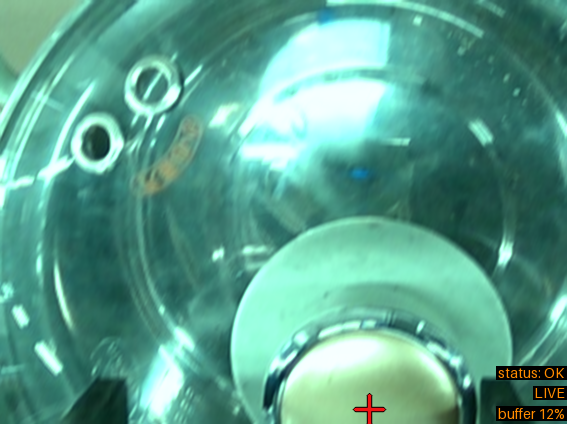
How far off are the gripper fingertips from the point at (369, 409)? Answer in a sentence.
From the end effector fingertips to the point at (369, 409) it is 3.4 cm.

